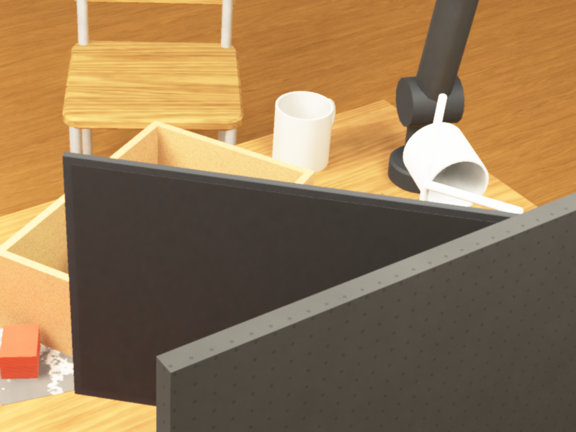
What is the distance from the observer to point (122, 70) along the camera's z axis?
3196mm

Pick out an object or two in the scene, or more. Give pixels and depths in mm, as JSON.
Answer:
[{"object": "mug", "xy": [302, 133], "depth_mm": 1903}]

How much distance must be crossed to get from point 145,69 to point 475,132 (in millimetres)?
1226

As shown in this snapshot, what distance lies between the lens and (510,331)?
1.09m

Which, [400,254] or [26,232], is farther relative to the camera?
[26,232]

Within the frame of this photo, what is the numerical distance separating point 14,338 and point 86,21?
1.87 metres

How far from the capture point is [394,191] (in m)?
1.92

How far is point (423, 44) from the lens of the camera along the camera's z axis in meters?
4.45

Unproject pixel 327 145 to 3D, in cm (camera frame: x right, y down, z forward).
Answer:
(6.1, -11.0, 194.3)

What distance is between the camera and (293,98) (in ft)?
6.44

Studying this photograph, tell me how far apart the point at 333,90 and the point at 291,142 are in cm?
223.9

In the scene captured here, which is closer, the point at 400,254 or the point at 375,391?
the point at 375,391

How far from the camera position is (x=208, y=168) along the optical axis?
5.909 ft

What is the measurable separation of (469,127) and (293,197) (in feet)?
9.37

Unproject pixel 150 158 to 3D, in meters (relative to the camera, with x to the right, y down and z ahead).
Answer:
(-0.202, -0.085, 1.815)

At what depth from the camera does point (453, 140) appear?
5.236 feet

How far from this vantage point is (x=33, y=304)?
5.073 ft

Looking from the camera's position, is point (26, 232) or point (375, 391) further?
point (26, 232)
